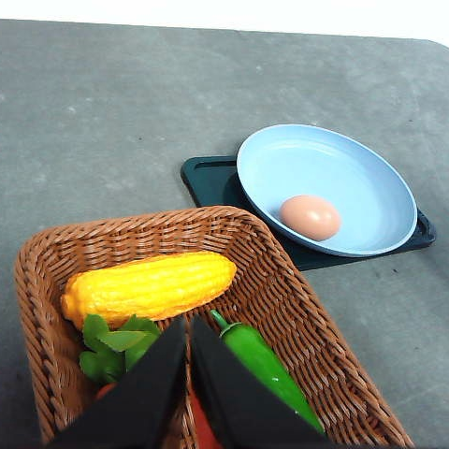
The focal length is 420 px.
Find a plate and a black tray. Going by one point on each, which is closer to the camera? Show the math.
Plate: at (286, 161), depth ≈ 53.0 cm
Black tray: at (211, 180), depth ≈ 47.7 cm
Depths: 47.7 < 53.0
Closer to the camera: black tray
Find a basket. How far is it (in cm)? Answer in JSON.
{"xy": [269, 296], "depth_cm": 33.7}
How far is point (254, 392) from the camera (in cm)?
8.3
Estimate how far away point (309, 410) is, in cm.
27.9
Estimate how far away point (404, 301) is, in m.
0.423
